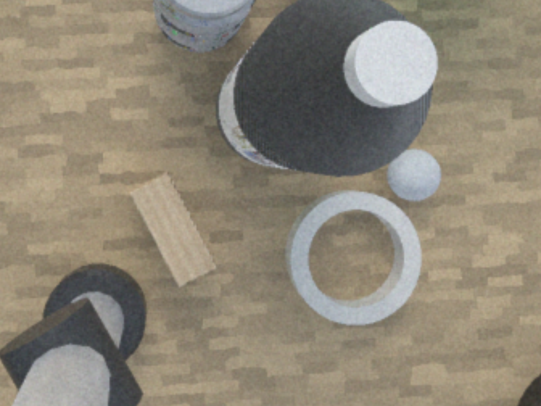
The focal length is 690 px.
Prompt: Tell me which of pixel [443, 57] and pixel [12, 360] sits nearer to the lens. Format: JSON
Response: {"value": "pixel [12, 360]"}

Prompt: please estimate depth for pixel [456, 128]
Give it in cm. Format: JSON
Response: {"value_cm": 57.7}

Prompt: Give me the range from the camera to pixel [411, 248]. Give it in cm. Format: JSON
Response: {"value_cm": 55.4}

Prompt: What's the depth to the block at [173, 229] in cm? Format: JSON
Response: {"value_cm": 50.3}

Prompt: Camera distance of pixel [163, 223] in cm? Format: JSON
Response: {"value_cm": 50.1}

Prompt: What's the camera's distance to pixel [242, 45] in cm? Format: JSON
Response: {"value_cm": 54.6}

